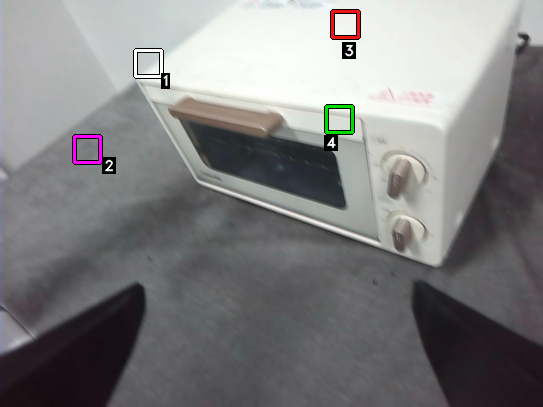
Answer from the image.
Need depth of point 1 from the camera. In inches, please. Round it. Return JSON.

{"answer_in": 44}

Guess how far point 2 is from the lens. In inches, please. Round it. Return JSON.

{"answer_in": 31}

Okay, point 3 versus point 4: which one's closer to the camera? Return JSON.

{"answer": "point 4"}

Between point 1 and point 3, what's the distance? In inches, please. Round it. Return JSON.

{"answer_in": 34}

